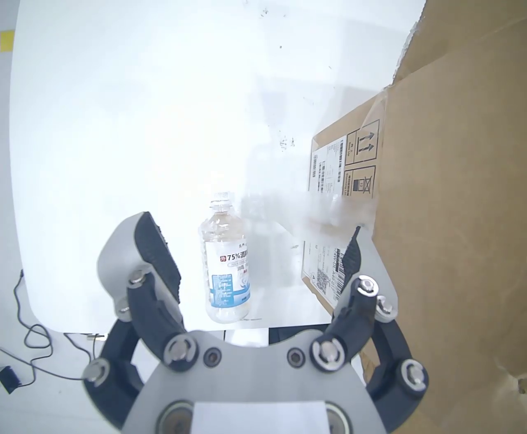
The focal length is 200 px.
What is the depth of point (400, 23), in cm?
29.9
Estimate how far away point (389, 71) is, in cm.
30.9
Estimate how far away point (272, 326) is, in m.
0.346
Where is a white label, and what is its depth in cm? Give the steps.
Location: (229, 285)
Edges: (225, 242), (230, 307)
Apparent span = sqrt((230 - 225)^2 + (307 - 242)^2) = 65 px
Physical span: about 8.8 cm
Depth = focal length * physical span / apparent span = 200 * 8.8 / 65 = 27.1 cm
